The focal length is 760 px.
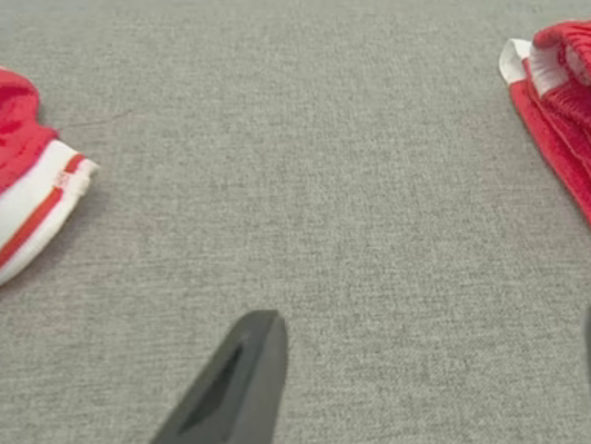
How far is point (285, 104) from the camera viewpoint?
28.1 cm

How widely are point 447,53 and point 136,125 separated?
0.424 ft

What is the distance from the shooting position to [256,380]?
0.094 metres

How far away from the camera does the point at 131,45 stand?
0.324 meters

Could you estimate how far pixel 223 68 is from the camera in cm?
30.4

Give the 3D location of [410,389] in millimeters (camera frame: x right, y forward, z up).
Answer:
(28, 182, -41)

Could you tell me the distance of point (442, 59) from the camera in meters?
0.308

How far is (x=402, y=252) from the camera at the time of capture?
217mm

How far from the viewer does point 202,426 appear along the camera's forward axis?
8.6 centimetres

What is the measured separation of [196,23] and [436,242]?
176 millimetres

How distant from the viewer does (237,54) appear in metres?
0.314

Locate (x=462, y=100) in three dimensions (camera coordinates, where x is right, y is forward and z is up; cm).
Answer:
(6.2, 28.1, 4.5)

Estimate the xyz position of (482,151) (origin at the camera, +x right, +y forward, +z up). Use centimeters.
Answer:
(6.4, 25.4, 2.4)

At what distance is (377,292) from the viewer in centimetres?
20.6
